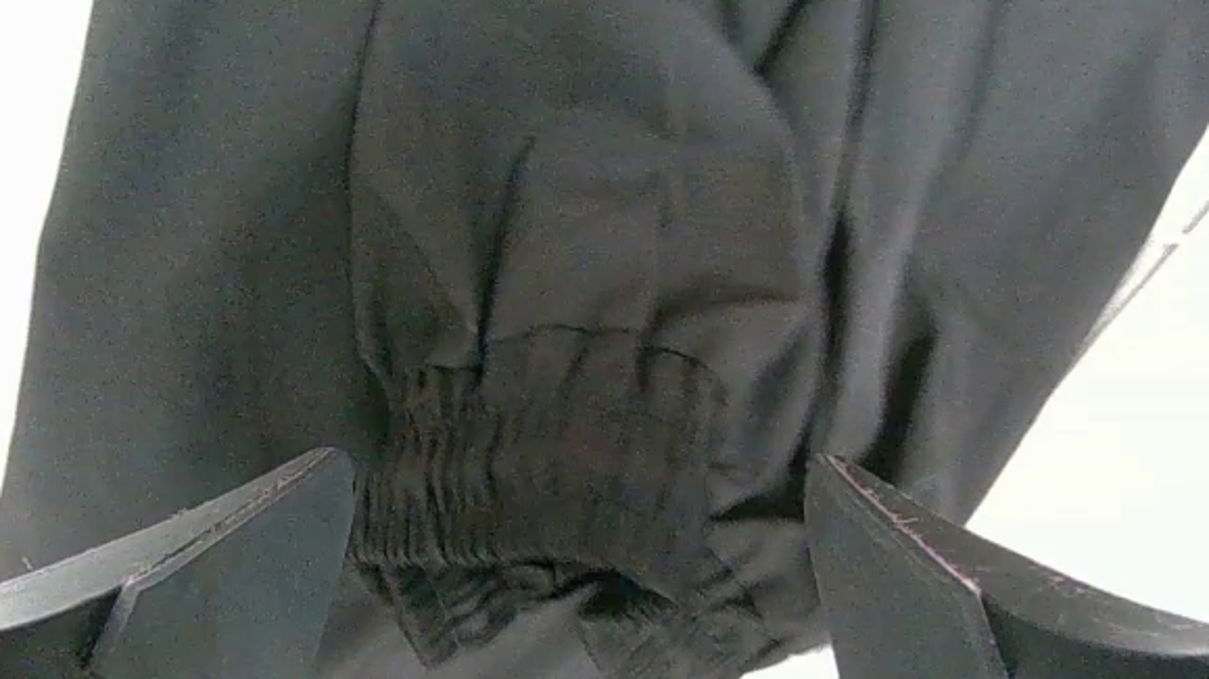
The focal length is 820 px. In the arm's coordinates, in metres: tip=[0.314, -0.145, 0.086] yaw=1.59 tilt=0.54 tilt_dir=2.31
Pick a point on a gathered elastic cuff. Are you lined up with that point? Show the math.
Gathered elastic cuff: pixel (537, 498)
Going straight down, the gripper lands at: (488, 345)
Gap right in the image ≈ 0.002 m
Gap up in the image ≈ -0.029 m
Image right, in the arm's axes = (cos(yaw), sin(yaw)) = (cos(1.59), sin(1.59)) = (-0.019, 1.000)
Image up, in the arm's axes = (-sin(yaw), cos(yaw)) = (-1.000, -0.019)
Move = gap right × image right + gap up × image up = 0.002 × (-0.019, 1.000) + (-0.029) × (-1.000, -0.019) = (0.029, 0.003) m
Goal = tip + move = (0.314, -0.145) + (0.029, 0.003) = (0.343, -0.142) m
Length of the move = √(0.029² + 0.003²) = 0.029 m
Lined up (within 0.02 m)? 0.029 ≥ 0.02, so no
